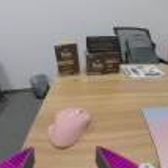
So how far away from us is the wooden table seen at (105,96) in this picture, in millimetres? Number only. 458
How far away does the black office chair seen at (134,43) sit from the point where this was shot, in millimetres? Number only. 1247
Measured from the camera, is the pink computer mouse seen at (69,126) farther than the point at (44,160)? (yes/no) yes
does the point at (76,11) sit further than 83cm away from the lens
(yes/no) yes
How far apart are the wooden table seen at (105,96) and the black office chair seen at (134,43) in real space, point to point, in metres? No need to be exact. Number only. 1.00
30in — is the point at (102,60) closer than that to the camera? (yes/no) yes
